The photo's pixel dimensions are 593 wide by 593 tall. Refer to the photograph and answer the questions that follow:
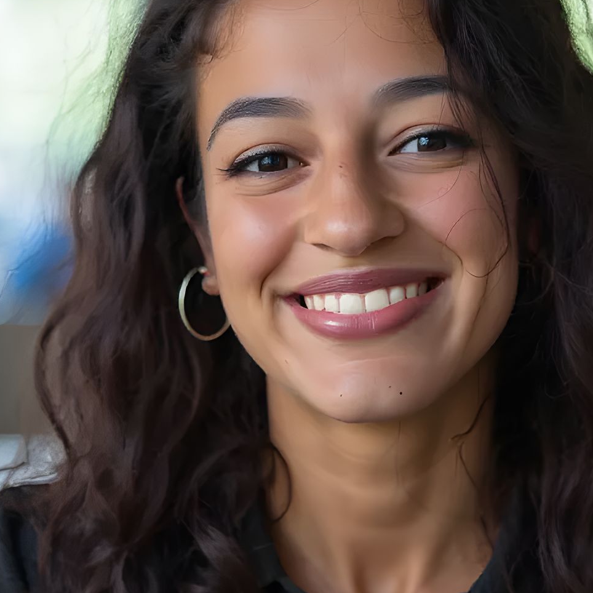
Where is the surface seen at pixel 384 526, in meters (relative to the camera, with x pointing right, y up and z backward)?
(0.08, -0.21, -1.27)

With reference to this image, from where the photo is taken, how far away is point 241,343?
4.48 ft

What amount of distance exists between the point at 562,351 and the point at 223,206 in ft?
1.13

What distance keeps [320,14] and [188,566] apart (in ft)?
1.65

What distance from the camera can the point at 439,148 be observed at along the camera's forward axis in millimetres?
1163

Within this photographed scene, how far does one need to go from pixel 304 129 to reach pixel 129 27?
0.33m

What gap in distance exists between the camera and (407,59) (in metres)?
1.17

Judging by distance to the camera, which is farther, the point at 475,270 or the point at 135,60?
the point at 135,60

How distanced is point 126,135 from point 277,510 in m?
0.39

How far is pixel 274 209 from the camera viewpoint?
3.86 ft

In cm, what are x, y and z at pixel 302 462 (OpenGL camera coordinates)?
(1, -15, -128)

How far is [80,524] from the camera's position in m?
1.27

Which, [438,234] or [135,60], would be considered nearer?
[438,234]

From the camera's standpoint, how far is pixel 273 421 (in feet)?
4.36

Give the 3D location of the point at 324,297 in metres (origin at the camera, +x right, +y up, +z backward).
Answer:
(0.02, 0.00, -1.16)

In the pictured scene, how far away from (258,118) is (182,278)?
29 cm

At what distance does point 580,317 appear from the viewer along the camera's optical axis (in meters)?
1.28

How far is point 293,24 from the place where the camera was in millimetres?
1189

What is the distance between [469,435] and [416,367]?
160mm

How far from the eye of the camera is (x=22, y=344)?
316 cm
